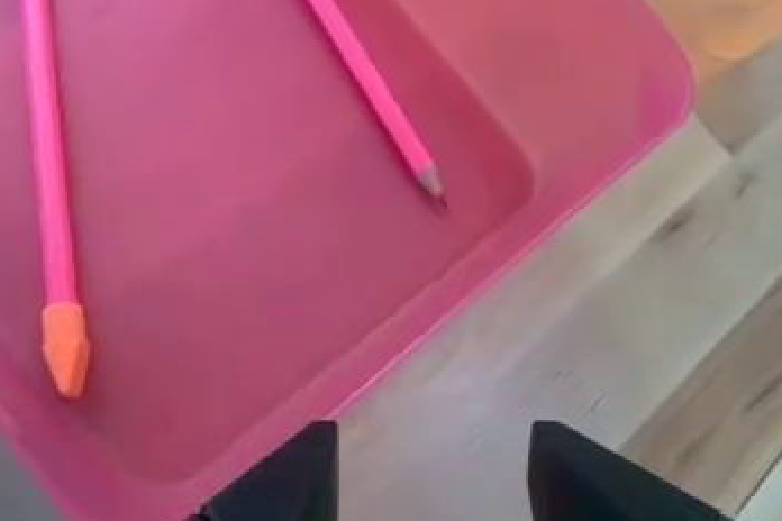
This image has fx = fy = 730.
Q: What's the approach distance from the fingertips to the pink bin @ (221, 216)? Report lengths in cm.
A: 12
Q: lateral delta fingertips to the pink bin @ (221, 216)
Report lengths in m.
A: left: 0.06
